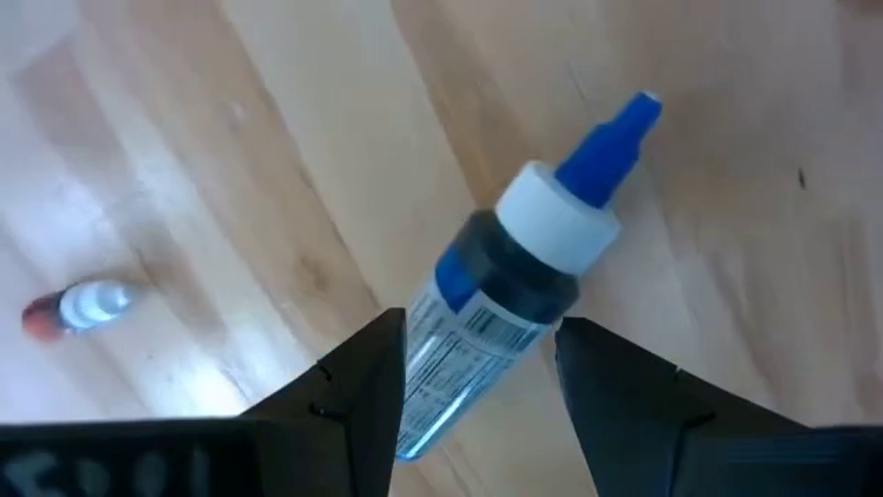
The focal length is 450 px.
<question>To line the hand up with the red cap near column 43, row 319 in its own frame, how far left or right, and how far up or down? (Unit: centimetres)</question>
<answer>Move 16.6 centimetres to the left and 2.7 centimetres down.</answer>
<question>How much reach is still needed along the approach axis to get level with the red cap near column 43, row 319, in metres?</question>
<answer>Roughly 0.055 metres ahead of the tips.</answer>
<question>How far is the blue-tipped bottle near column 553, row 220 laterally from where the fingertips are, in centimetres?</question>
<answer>About 1.4 centimetres to the right.</answer>
